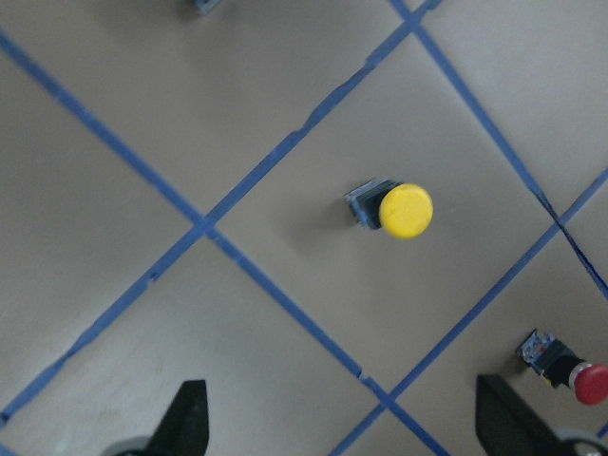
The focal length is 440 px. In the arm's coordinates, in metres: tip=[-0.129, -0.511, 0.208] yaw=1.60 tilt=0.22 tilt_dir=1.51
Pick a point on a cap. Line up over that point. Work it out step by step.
Cap: pixel (406, 208)
Going straight down, the gripper lands at: (265, 272)
Gap right in the image ≈ 0.086 m
Gap up in the image ≈ 0.056 m
Image right, in the arm's axes = (cos(yaw), sin(yaw)) = (cos(1.60), sin(1.60)) = (-0.029, 1.000)
Image up, in the arm's axes = (-sin(yaw), cos(yaw)) = (-1.000, -0.029)
Move = gap right * image right + gap up * image up = 0.086 * (-0.029, 1.000) + 0.056 * (-1.000, -0.029) = (-0.058, 0.084) m
New position = tip + move = (-0.129, -0.511) + (-0.058, 0.084) = (-0.187, -0.427) m
Length of the move = sqrt((-0.058)^2 + 0.084^2) = 0.102 m
Lined up before moving (within 0.02 m)? 0.102 >= 0.02, so no
